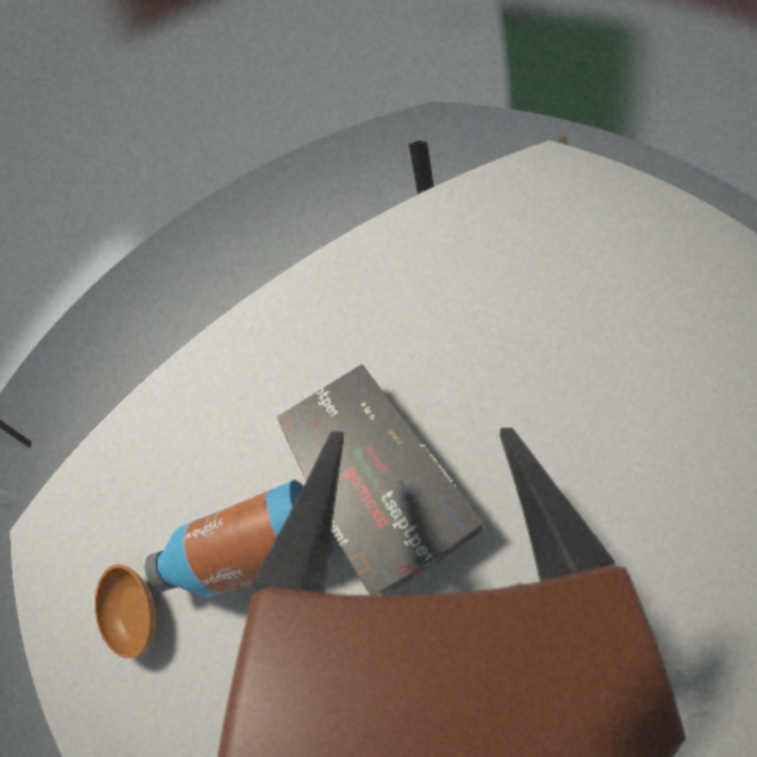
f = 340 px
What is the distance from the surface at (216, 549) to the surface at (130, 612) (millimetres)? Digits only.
160

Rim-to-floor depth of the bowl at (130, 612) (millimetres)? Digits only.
18

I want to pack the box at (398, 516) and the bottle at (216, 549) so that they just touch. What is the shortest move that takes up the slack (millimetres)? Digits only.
5

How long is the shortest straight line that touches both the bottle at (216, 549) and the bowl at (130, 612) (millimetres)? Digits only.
23

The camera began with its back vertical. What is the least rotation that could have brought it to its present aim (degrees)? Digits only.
53

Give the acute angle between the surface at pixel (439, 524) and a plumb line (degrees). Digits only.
90

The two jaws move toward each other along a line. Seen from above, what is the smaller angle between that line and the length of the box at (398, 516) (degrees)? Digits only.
59

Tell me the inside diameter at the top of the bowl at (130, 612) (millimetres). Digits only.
77

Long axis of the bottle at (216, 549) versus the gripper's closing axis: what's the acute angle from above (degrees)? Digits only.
23

